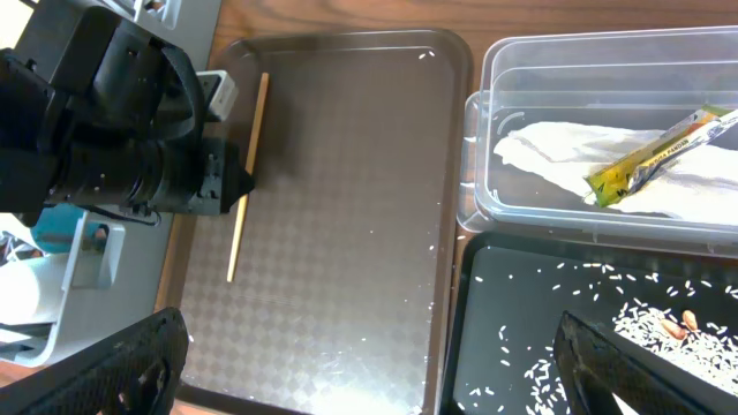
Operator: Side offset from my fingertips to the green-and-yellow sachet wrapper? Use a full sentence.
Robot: The sideways correction needed to align the end effector with the green-and-yellow sachet wrapper is 20cm right.
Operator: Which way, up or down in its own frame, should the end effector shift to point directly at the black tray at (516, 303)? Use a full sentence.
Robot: In the end effector's frame, the vertical direction toward the black tray at (516, 303) is down.
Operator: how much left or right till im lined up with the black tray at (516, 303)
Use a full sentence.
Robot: I need to move sideways to line up with the black tray at (516, 303), and the move is 13cm right.
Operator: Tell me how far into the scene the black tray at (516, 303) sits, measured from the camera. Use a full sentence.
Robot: Looking through the camera, the black tray at (516, 303) is about 33cm away.
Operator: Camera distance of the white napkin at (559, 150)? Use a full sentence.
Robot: The white napkin appears at a camera distance of 32cm.
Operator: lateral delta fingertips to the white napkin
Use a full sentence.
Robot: The left/right displacement of the white napkin relative to the tool tip is 17cm right.
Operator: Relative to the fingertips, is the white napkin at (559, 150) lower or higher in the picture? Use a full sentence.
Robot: The white napkin at (559, 150) is higher in the picture.
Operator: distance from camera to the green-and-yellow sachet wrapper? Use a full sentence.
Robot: The depth of the green-and-yellow sachet wrapper is 29cm.
